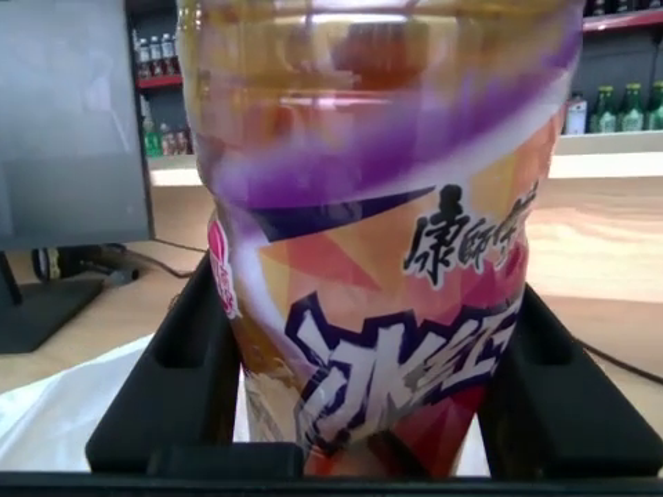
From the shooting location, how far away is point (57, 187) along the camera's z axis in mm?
487

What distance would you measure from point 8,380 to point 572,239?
0.634 metres

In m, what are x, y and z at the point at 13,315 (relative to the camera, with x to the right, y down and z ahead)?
(-0.406, 0.085, 0.540)

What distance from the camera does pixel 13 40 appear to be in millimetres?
457

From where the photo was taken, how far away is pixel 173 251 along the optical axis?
72.2cm

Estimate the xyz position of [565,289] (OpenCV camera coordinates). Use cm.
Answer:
(28.2, 4.9, 54.2)

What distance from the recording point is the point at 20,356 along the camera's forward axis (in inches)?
18.29

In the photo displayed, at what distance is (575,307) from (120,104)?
53.9 centimetres

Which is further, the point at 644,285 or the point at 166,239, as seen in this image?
the point at 166,239

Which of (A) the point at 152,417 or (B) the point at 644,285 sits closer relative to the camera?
(A) the point at 152,417

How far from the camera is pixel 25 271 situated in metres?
0.673

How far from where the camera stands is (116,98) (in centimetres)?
46.3

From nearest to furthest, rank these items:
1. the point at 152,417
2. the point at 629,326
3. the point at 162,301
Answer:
the point at 152,417 < the point at 629,326 < the point at 162,301

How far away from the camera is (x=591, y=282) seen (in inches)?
21.22

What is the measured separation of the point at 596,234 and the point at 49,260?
0.758 m

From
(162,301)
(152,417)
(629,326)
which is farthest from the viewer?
(162,301)

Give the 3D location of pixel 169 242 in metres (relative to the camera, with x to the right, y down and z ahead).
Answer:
(-0.273, -0.010, 0.727)

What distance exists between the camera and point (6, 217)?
0.495m

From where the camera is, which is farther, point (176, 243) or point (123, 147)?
point (176, 243)

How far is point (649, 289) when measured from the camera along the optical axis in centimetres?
53.4

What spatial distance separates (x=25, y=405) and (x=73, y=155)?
319 mm

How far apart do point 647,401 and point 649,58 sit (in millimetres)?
1589

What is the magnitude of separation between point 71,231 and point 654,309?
64.5 cm
